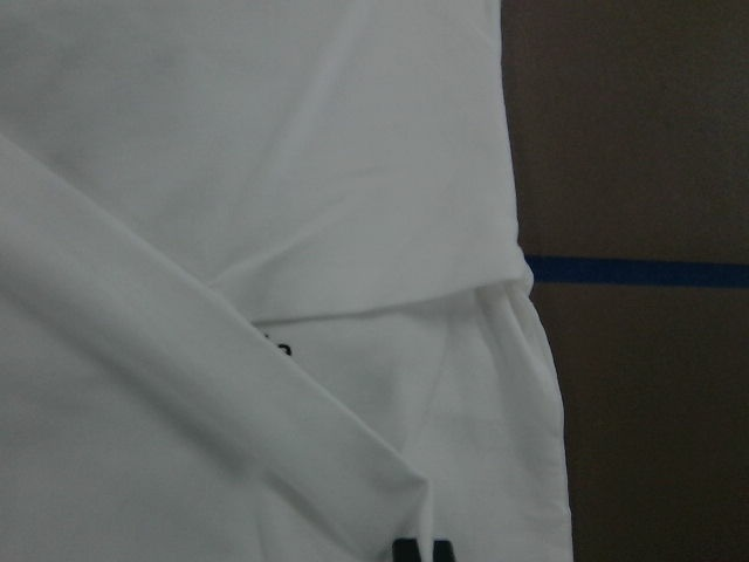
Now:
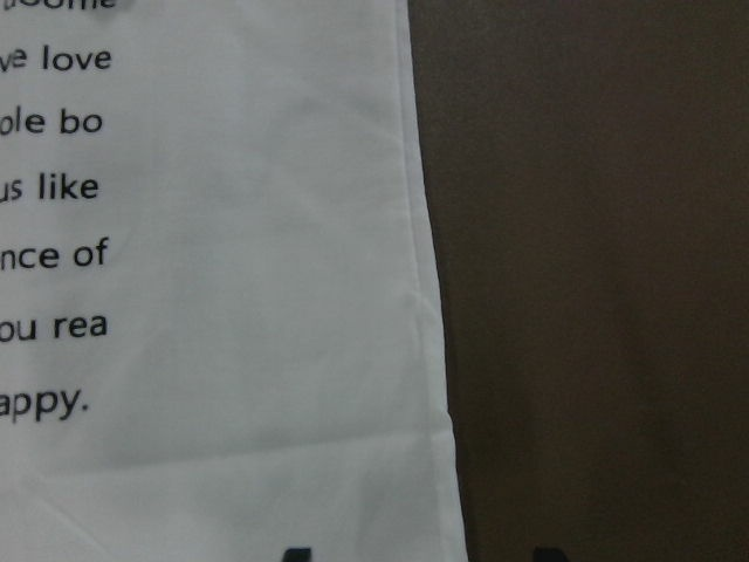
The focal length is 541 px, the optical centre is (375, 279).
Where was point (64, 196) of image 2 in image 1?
out of view
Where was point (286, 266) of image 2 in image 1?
out of view
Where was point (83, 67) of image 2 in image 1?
out of view
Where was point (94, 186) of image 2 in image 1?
out of view
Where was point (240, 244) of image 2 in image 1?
out of view
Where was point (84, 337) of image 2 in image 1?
out of view
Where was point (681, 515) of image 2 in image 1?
out of view
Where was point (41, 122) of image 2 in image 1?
out of view
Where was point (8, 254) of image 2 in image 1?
out of view
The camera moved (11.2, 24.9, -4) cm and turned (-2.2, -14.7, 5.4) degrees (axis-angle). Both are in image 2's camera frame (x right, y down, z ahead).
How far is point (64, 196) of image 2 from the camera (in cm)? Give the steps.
Match in image 1: out of view, so can't triangulate
Depth by eye ≈ 17.5 cm
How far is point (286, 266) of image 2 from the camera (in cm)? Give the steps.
Match in image 1: out of view, so can't triangulate
Depth by eye ≈ 17.3 cm
